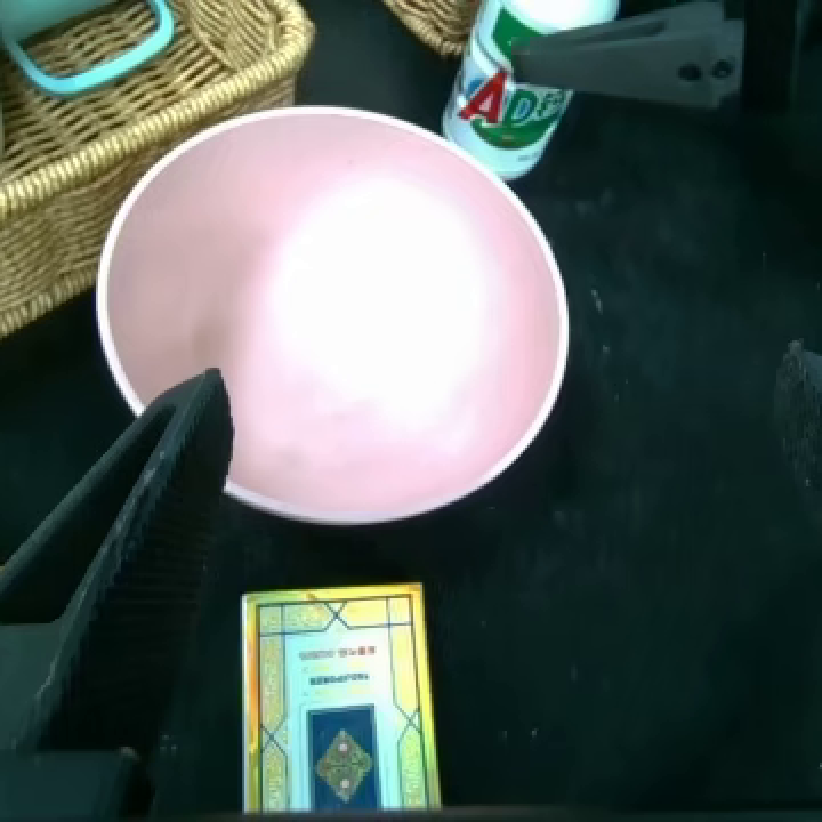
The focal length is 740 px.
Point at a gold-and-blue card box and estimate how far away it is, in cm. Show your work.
Location: (336, 681)
Edge pixels: (245, 700), (430, 696)
Apparent size = sqrt((430 - 245)^2 + (700 - 696)^2) = 185 px
Physical size: about 5.9 cm
Distance from the camera = focal length * physical size / apparent size = 740 * 5.9 / 185 = 23.6 cm
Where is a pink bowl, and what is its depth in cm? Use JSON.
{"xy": [327, 259], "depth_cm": 29.6}
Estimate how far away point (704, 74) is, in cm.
23.9
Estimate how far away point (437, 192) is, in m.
0.279
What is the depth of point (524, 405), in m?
0.250
